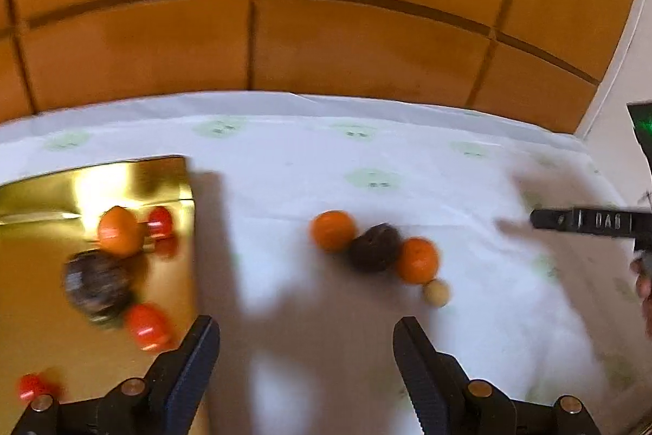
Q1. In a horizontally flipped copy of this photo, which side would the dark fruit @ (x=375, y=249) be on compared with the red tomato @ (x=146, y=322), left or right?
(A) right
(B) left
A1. B

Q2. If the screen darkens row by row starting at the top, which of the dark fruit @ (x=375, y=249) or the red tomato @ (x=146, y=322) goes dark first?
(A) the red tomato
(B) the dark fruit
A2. B

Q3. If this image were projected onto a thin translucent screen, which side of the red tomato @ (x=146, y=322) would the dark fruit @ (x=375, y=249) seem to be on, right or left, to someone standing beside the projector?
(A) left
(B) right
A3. B

